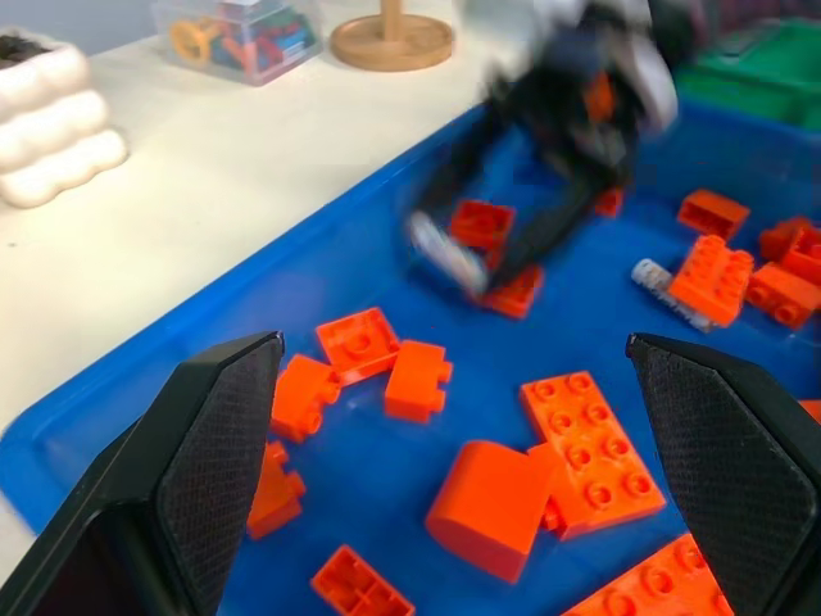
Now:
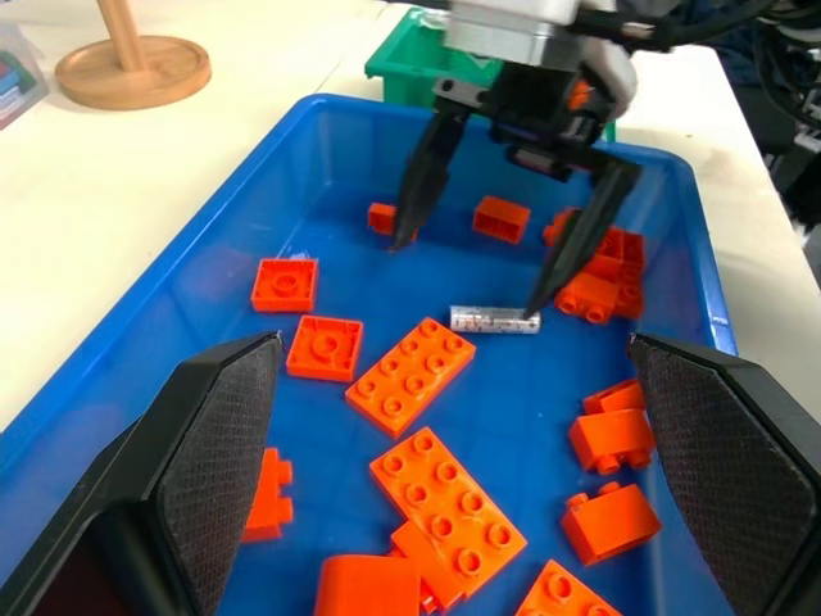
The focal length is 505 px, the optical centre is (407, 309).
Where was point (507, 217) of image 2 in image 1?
[721, 212]
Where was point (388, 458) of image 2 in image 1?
[541, 384]
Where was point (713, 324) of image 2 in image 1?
out of view
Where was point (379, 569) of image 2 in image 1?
[515, 457]
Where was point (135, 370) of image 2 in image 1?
[350, 247]
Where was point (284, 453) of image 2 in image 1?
[447, 357]
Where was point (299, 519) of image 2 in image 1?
[448, 412]
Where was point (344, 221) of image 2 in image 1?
[547, 187]
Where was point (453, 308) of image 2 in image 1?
[639, 279]
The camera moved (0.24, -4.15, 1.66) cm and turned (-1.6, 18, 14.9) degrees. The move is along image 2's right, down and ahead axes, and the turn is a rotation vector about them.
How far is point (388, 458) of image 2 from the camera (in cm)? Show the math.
Match in image 1: (541, 384)
Lens distortion: small
With the camera's turn undone = (541, 384) rotated by (1.6, -18, -14.9) degrees = (393, 352)
Shift in y = 352 - 458 = -106 px
Pixels from centre = 352 - 309 = 43 px
Depth = (focal length * move down - pixels from centre * move ahead) / shift = (505 * (-4.15) - 43 * 1.66) / (-106) = (-2095.75 - 71.38) / (-106) = -2167.13 / (-106) = 20.4 cm
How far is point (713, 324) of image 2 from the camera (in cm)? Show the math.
Match in image 1: out of view, so can't triangulate
Depth ≈ 19.9 cm
